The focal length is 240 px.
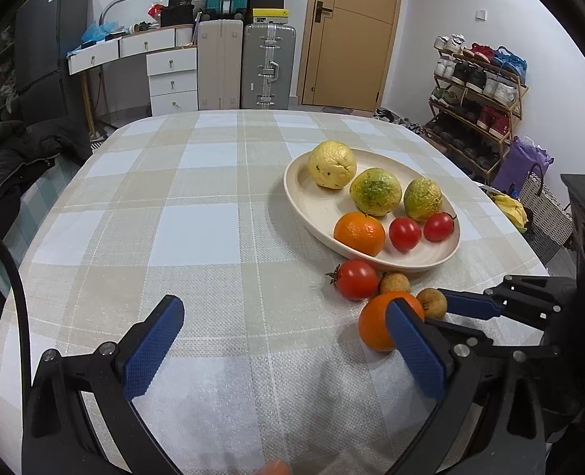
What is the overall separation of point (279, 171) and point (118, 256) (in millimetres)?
203

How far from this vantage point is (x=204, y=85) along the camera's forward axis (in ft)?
4.291

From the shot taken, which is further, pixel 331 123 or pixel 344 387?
pixel 331 123

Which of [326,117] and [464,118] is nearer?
[326,117]

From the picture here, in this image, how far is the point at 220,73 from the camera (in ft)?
4.190

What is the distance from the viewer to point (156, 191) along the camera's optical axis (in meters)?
0.234

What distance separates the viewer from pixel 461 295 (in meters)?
0.144

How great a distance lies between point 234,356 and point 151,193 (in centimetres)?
19.6

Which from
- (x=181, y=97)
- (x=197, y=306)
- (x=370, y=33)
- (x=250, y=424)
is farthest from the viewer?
(x=370, y=33)

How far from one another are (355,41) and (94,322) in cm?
253.9

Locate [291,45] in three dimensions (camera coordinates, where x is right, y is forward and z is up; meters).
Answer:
(0.006, 1.221, 1.256)

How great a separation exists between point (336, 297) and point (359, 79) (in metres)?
2.497

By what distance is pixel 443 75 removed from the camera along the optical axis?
111.5 centimetres

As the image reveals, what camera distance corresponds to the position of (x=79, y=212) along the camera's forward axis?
19.3 cm

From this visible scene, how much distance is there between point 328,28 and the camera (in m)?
1.522

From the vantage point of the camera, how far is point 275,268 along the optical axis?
0.185 m

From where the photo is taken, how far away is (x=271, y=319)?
6.09 inches

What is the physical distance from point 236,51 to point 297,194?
153.6cm

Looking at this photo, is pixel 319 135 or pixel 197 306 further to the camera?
pixel 319 135

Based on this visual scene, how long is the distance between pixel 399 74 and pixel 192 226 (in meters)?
2.618

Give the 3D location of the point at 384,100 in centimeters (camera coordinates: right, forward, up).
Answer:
(101.9, 218.9, 147.3)

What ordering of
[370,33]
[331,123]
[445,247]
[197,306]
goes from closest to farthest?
[197,306], [445,247], [331,123], [370,33]

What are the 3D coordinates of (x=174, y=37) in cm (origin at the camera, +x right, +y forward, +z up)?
(-73.6, 98.7, 126.0)
